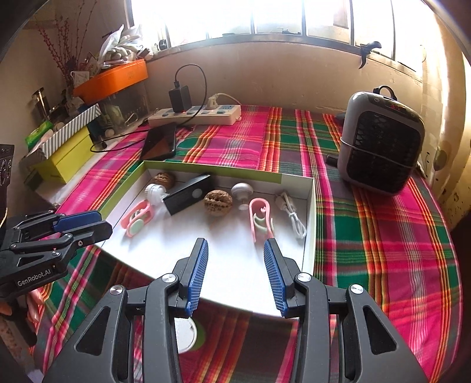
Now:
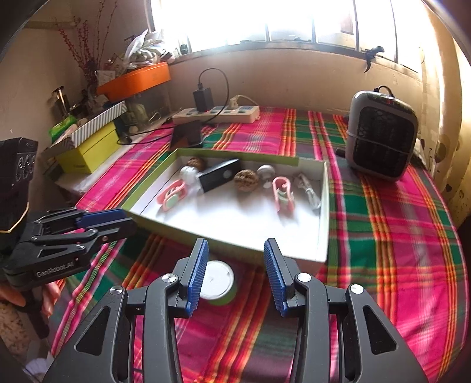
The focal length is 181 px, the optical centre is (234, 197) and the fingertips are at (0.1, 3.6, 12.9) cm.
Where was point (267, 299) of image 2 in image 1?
[240, 344]
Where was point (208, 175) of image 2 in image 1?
[174, 196]
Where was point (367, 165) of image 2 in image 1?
[363, 179]
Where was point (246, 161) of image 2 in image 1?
[220, 177]
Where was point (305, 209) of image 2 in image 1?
[288, 238]
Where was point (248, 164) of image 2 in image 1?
[222, 180]
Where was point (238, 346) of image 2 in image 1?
out of view
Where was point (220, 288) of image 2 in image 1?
[185, 342]
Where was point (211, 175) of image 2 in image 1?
[178, 196]
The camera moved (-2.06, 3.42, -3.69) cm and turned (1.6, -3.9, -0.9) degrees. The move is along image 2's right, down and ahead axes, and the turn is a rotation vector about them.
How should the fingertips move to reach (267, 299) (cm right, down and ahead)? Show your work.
Match in image 1: (240, 344)
Lens distortion: too large to triangulate
Depth ≈ 14.6 cm
Right of the camera ≈ 3.1 cm
Down from the camera ≈ 9.3 cm
From the fingertips = (right, down, depth) − fingertips = (3.1, 9.3, 14.6) − (0.1, 3.6, 12.9) = (3.0, 5.7, 1.7) cm
Between the fingers? no
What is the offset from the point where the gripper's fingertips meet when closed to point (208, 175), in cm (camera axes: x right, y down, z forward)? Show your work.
Match in image 1: (174, 196)
Lens distortion: small
Without the rotation = (174, 196) rotated by (-1.6, 3.9, 0.9) degrees = (187, 200)
Shift in y = 200 − 175 = 25 px
Pixels from centre = 200 − 197 = 3 px
Depth = (focal length × move down − pixels from centre × move ahead) / shift = (181 × 3.42 − 3 × (-3.69)) / 25 = (619.02 − (-11.07)) / 25 = 630.09 / 25 = 25.2 cm
Right of the camera = (x − centre x) × depth / focal length = (208 − 234) × 25.2 / 181 = -3.6 cm
Down from the camera = (y − centre y) × depth / focal length = (175 − 197) × 25.2 / 181 = -3.1 cm
From the fingertips = (right, down, depth) − fingertips = (-3.6, -3.1, 25.2) − (0.1, 3.6, 12.9) = (-3.7, -6.7, 12.3) cm
Between the fingers? no
